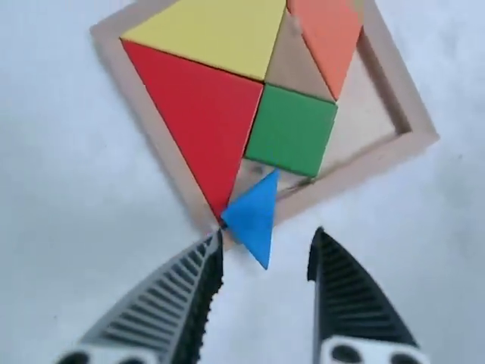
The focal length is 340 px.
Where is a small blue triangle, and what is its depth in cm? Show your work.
Pixel: (254, 216)
Edge pixels: (222, 214), (273, 219)
Apparent span = sqrt((273 - 222)^2 + (219 - 214)^2) = 51 px
True span ≈ 2.3 cm
Depth = focal length * true span / apparent span = 340 * 2.3 / 51 = 15.3 cm
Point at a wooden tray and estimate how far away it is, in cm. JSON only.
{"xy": [380, 74], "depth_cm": 15.5}
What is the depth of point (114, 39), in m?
0.151
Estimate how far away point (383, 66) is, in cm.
15.2
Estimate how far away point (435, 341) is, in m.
0.180
